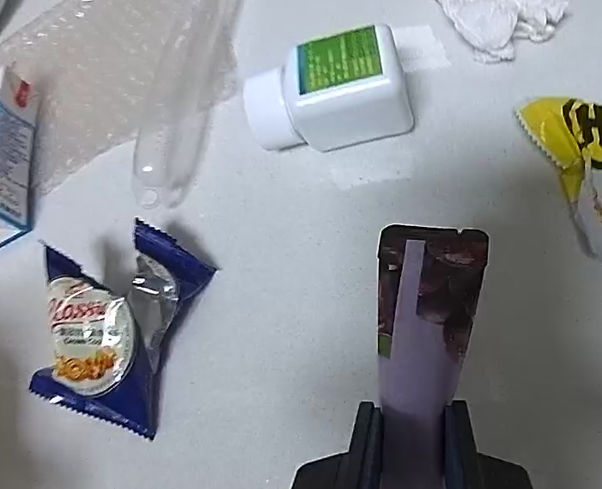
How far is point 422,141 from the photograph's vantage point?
0.23m

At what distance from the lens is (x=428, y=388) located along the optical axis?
118 mm

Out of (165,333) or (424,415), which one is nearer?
(424,415)

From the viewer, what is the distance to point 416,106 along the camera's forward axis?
24.2 cm

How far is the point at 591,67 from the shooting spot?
0.728 ft

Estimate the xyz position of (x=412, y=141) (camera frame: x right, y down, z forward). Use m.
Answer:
(0.050, -0.048, 0.237)

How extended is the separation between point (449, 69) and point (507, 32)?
0.04 m

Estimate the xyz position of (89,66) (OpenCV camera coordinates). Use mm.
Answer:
(-150, -122, 333)

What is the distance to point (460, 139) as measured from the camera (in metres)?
0.23

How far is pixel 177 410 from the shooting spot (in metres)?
0.23

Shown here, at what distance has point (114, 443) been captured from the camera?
0.770 ft

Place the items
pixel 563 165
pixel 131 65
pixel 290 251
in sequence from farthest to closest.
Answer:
pixel 131 65, pixel 290 251, pixel 563 165

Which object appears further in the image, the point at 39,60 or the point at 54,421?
the point at 39,60

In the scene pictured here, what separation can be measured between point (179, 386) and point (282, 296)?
0.209 ft

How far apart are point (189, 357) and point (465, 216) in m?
0.14

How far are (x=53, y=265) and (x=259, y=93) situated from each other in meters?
0.12

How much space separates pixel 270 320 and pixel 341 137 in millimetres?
87

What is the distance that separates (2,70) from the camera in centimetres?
30.0

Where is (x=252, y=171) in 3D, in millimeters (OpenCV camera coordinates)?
(-24, -36, 258)

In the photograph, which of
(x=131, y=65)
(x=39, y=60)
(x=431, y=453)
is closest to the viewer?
(x=431, y=453)

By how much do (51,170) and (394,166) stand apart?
216mm

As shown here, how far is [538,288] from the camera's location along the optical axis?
0.20m

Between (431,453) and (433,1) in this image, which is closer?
(431,453)
